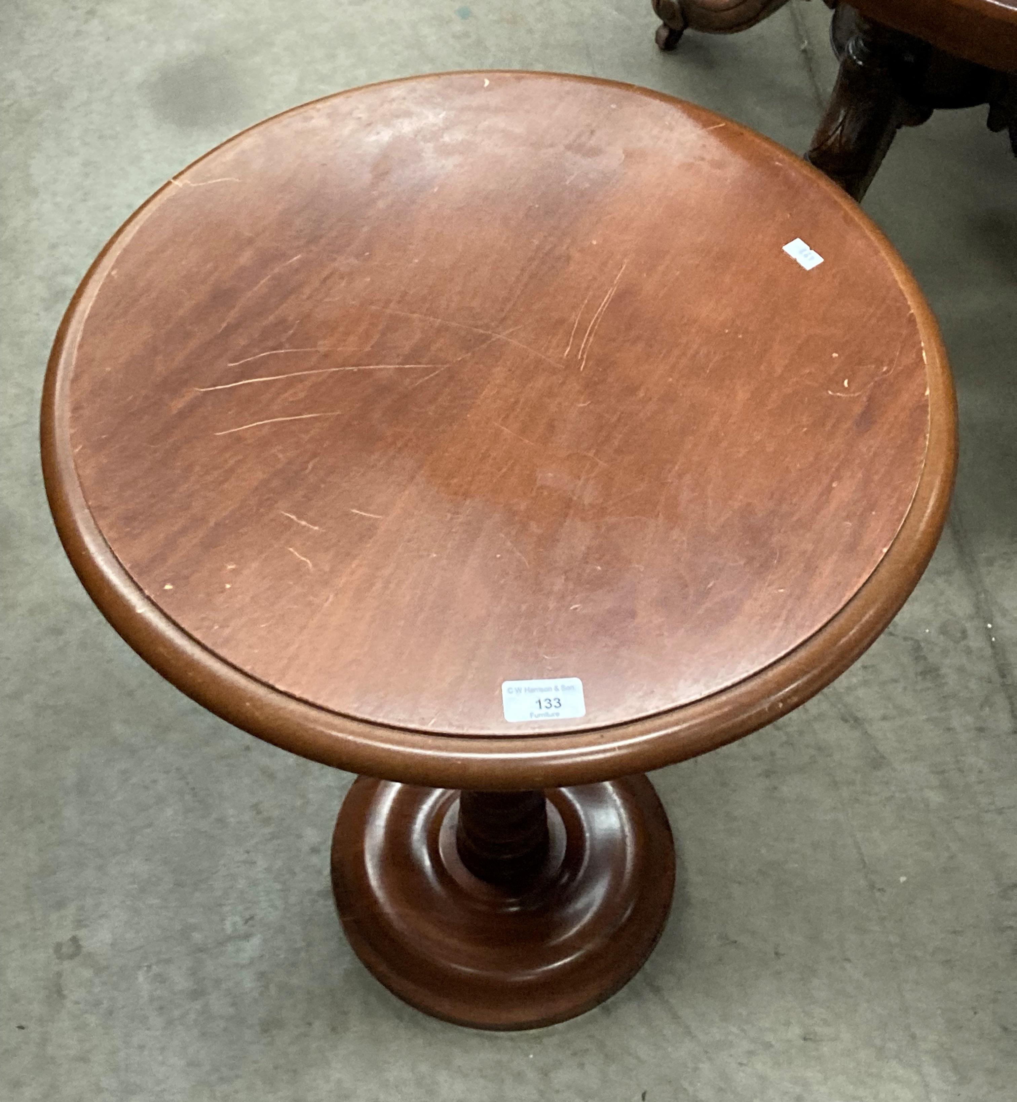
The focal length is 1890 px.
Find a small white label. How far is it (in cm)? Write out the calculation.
Position in the image: (543, 700)
Edge pixels: (501, 701), (582, 698)
Size in the image = sqrt((582 - 501)^2 + (701 - 698)^2) = 81 px
Real size: about 4.2 cm
Distance = focal length * real size / size in the image = 1890 * 4.2 / 81 = 98.0 cm
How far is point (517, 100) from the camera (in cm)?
126.4
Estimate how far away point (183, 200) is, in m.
1.206
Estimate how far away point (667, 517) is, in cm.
105.0
